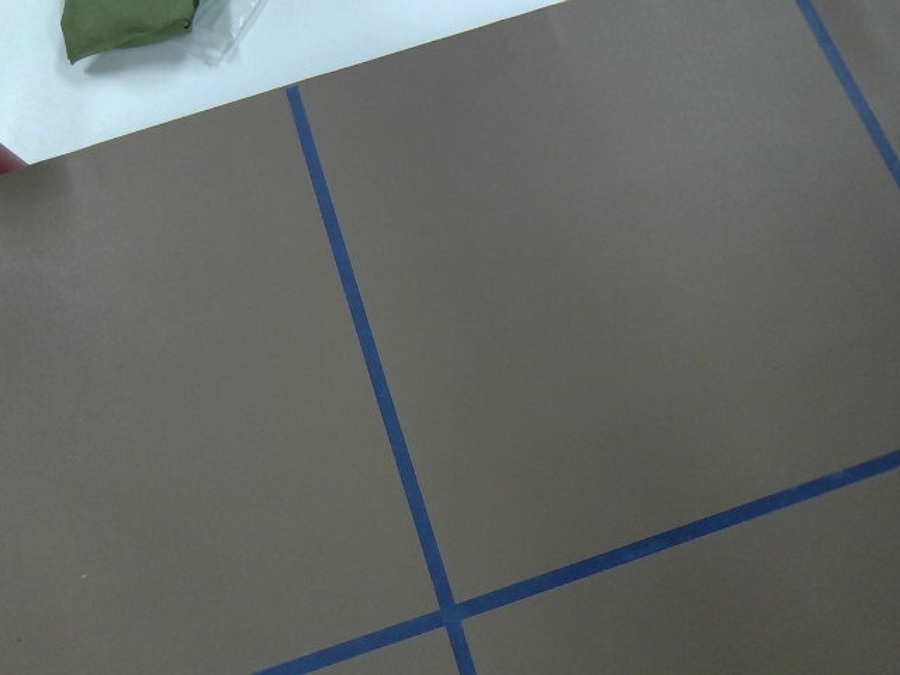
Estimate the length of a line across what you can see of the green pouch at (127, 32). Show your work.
Real span ≈ 11.3 cm
Edge pixels: (62, 32), (190, 32)
Span in pixels = 190 - 62 = 128 px
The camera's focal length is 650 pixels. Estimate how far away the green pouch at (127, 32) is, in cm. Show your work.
Depth = focal length · real span / span in pixels = 650 · 11.3 / 128 = 57.4 cm
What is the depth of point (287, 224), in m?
0.476
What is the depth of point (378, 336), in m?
0.454
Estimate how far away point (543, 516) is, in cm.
42.2
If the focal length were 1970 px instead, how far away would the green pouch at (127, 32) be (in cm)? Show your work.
Depth = focal length · real span / span in pixels = 1970 · 11.3 / 128 = 173.9 cm
